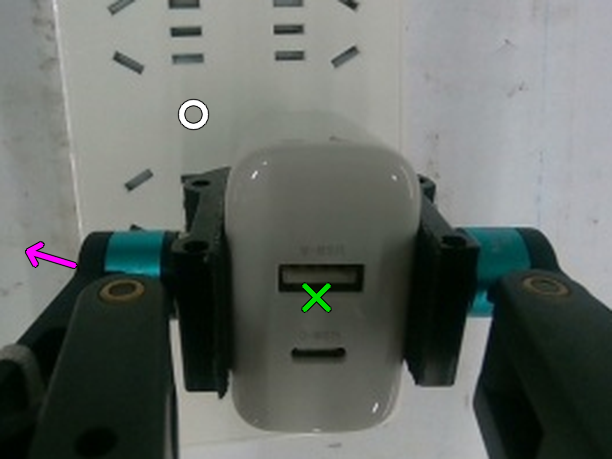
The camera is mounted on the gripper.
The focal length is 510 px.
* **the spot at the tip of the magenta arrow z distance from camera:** 0.149 m
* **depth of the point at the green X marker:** 0.085 m
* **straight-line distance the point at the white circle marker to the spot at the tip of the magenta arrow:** 0.072 m
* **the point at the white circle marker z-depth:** 0.124 m
